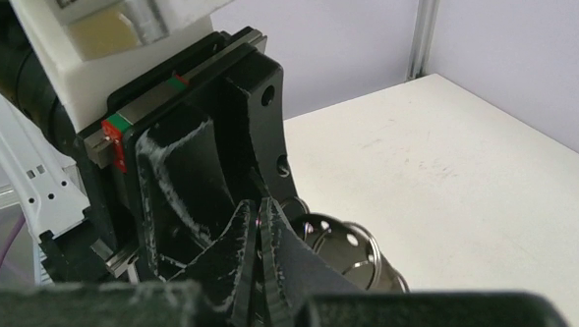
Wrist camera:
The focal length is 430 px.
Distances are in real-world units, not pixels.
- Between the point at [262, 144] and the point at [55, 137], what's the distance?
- about 0.078 metres
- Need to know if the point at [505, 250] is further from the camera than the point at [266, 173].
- yes
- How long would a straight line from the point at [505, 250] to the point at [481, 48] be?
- about 0.438 metres
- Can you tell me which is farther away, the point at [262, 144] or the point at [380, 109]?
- the point at [380, 109]
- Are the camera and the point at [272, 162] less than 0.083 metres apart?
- no
